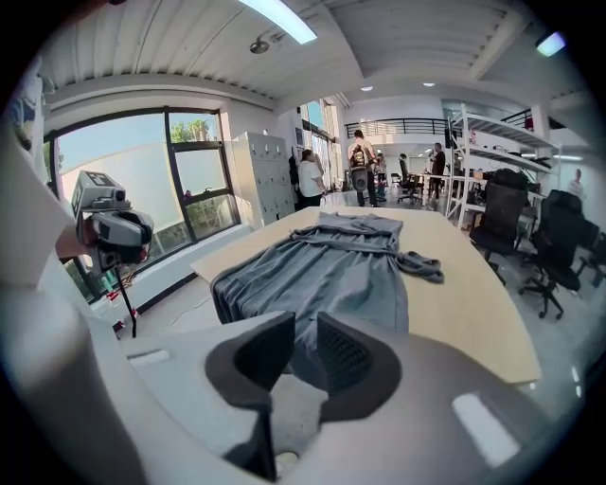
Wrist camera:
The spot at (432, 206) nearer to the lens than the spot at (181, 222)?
No.
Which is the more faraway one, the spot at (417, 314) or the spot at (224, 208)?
The spot at (224, 208).
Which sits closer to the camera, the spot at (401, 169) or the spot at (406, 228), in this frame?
The spot at (406, 228).
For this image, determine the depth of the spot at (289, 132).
2.98 metres.
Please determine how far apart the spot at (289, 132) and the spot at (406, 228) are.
3.72 metres.
